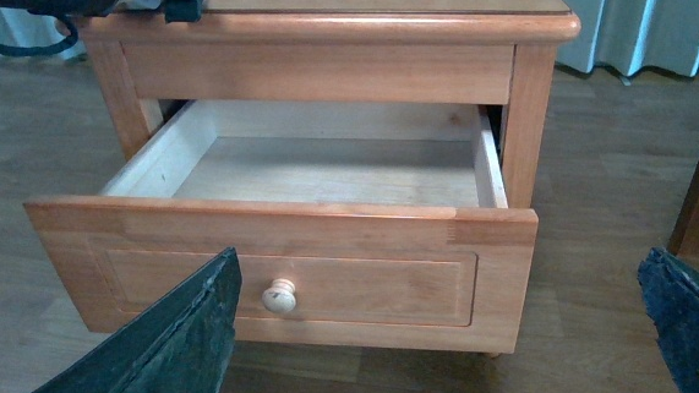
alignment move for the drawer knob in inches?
The horizontal and vertical correction to target the drawer knob is 3.6 in left and 8.0 in down.
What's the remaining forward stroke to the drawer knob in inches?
The approach depth from the fingertips to the drawer knob is about 7.0 in.
